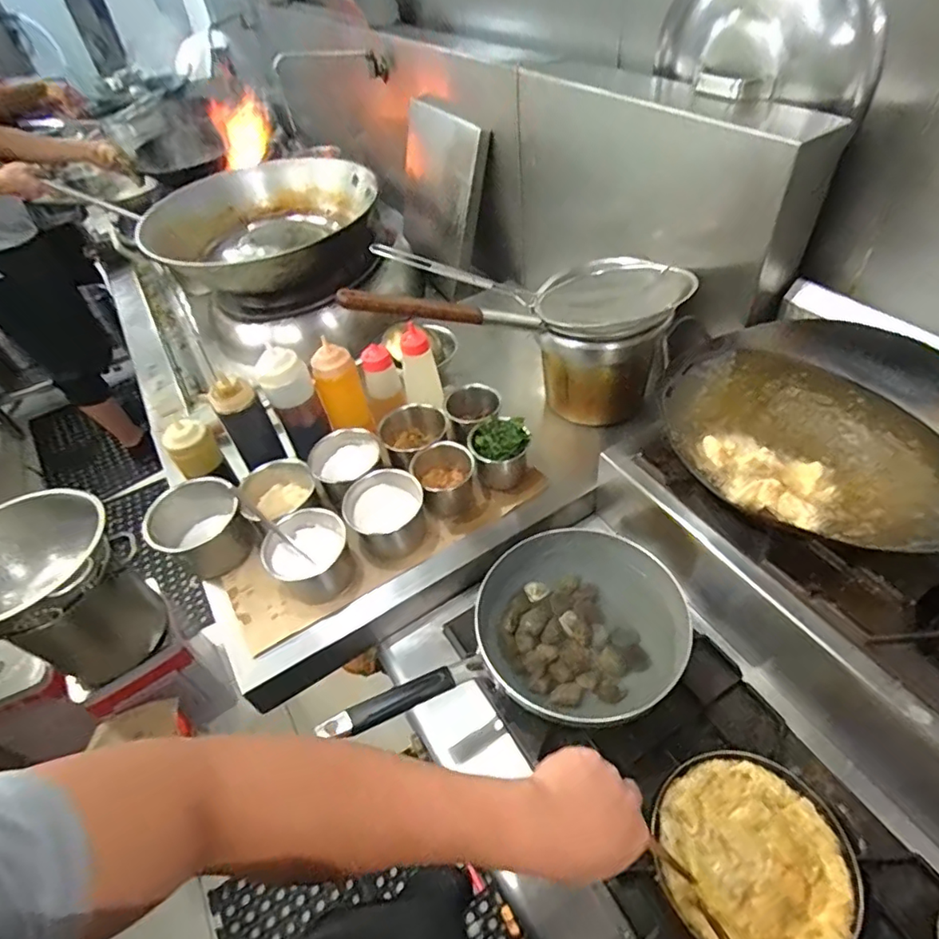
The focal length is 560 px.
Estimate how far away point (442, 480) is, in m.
0.855
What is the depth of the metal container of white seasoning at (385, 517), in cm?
84.7
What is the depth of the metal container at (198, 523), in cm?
86.6
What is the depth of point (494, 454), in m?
0.880
